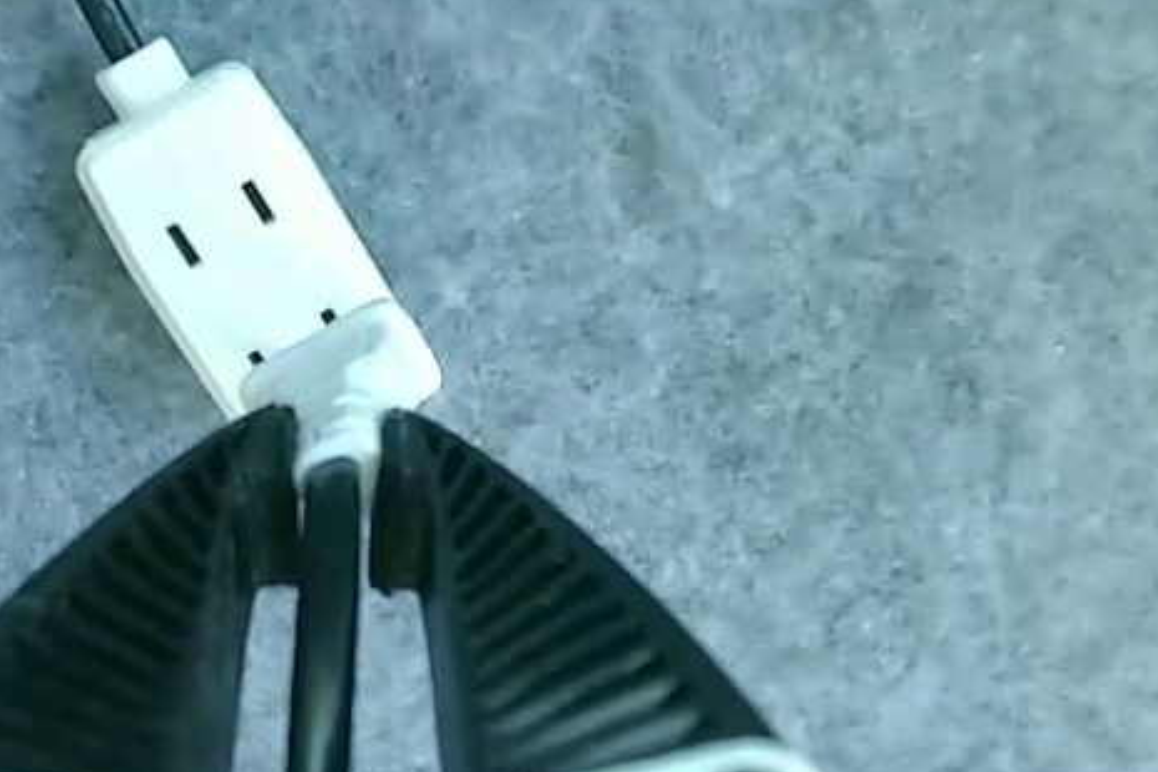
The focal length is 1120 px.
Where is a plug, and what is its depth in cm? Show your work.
Location: (227, 227)
Edge pixels: (130, 270), (309, 152)
Size in pixels = √((309 − 130)² + (270 − 152)²) = 214 px
Physical size ≈ 3.0 cm
Depth = focal length × physical size / size in pixels = 1120 × 3.0 / 214 = 15.7 cm
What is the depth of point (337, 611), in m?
0.111
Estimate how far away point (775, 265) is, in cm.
18.5
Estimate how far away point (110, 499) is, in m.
0.181
